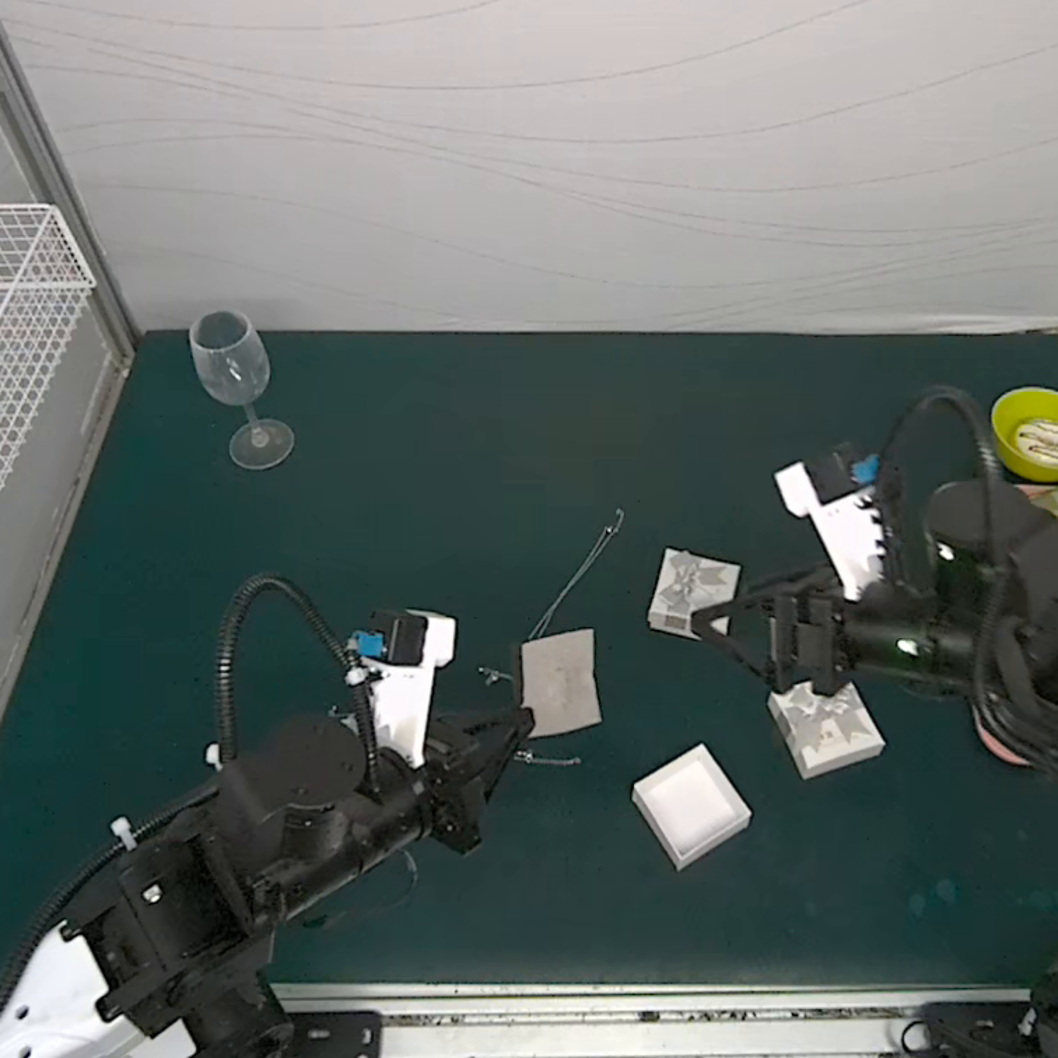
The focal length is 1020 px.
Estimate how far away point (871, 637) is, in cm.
61.7
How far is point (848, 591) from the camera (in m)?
0.634
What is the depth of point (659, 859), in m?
0.855
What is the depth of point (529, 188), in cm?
110.3
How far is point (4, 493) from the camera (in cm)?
69.8
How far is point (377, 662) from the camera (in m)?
0.631
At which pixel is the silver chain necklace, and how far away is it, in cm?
(559, 602), 101.2 cm
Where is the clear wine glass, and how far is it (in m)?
(228, 350), 0.988 m
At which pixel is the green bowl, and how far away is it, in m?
(1041, 435), 1.107 m
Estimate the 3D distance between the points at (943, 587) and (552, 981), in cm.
46.9
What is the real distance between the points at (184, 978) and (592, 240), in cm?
82.8
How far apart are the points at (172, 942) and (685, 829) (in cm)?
46.1
